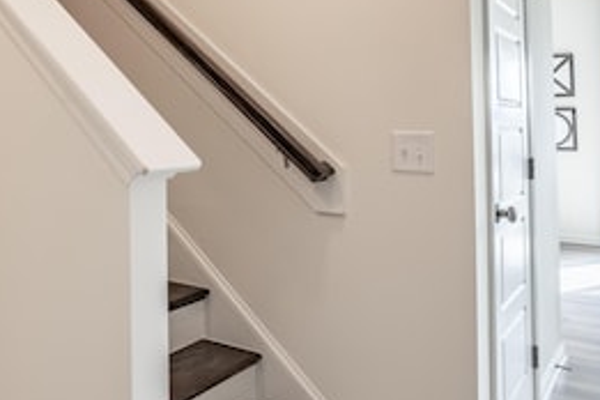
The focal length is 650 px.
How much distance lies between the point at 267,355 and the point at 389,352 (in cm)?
44

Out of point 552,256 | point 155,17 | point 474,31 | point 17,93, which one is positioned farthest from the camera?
point 552,256

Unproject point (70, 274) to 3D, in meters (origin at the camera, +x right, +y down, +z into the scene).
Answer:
(-0.50, 0.17, 1.35)

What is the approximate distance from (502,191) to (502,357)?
0.55 m

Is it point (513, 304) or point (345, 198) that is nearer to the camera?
point (345, 198)

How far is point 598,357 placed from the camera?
157 inches

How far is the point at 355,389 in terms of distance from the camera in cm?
228

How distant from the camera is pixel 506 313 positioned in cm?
252

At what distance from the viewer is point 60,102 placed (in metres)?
1.33

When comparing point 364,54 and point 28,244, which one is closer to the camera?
point 28,244

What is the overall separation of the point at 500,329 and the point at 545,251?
1.08 metres

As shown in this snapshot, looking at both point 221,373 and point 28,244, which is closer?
point 28,244

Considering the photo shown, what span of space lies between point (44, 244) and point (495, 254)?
1492mm

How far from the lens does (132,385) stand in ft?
4.21

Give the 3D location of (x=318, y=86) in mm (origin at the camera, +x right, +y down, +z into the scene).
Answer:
(43, -390, 2262)

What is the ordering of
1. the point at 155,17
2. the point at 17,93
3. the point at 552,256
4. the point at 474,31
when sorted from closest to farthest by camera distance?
the point at 17,93 < the point at 474,31 < the point at 155,17 < the point at 552,256

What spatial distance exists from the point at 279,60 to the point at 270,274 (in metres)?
0.77

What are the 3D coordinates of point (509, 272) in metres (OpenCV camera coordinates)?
(0.69, 0.25, 2.55)

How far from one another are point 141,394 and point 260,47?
143 centimetres

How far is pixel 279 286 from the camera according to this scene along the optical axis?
2.37 m

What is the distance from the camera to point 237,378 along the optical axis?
90.8 inches

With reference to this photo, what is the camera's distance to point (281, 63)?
2.32 meters

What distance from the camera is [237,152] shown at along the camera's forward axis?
7.98ft
